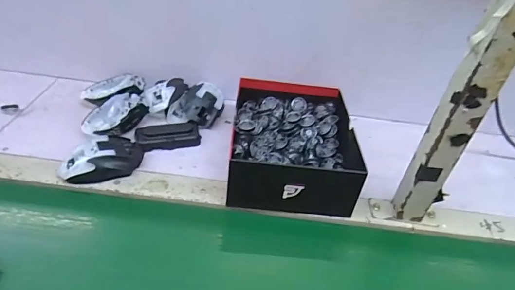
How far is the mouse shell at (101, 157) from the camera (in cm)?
54.2
